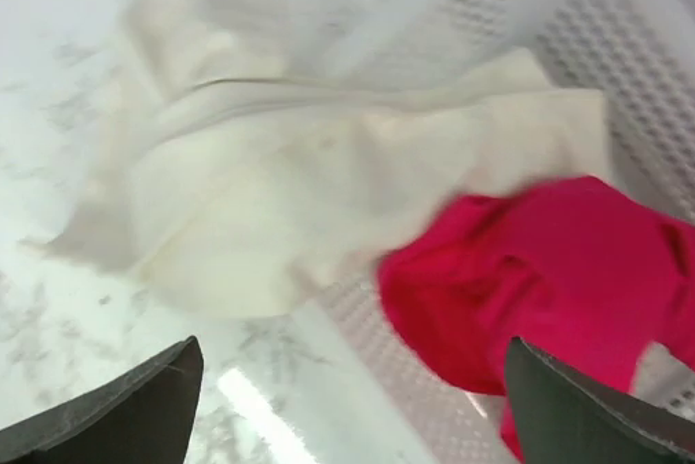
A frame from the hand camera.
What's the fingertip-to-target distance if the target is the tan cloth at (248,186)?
14.6 centimeters
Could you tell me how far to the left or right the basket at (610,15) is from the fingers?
14.9 centimeters right
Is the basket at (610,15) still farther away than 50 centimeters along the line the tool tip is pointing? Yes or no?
no
